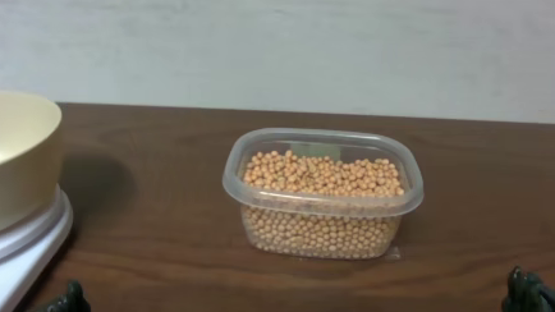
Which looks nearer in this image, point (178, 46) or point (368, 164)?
point (368, 164)

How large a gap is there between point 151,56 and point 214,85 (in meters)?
0.09

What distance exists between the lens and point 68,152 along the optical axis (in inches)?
19.78

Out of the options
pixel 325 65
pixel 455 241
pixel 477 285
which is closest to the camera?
pixel 477 285

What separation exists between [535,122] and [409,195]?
433mm

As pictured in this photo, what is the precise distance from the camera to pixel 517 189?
0.45 meters

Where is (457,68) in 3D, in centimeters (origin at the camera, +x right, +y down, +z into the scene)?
(25.8, -12.6, 59.3)

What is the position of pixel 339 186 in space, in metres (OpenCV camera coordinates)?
(0.053, 0.026, 0.354)

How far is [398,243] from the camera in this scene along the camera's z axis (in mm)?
366

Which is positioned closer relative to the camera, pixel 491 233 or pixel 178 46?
pixel 491 233

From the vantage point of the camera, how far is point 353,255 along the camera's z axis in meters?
0.34

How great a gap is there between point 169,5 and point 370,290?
44.7 cm

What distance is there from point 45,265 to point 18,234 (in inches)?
1.20

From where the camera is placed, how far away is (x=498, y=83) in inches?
23.69

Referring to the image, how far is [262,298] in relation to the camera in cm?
31.0

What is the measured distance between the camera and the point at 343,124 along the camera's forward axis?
0.59 m

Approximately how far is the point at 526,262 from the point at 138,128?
47.2cm

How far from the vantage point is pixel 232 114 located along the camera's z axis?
610mm

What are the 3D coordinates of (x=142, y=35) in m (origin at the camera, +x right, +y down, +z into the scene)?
(-0.185, -0.166, 0.582)

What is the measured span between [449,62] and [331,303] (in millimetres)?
428

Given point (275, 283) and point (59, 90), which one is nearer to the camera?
point (275, 283)

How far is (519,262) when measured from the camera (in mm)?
346

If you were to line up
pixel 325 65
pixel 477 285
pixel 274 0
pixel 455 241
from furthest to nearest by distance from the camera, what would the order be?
1. pixel 325 65
2. pixel 274 0
3. pixel 455 241
4. pixel 477 285
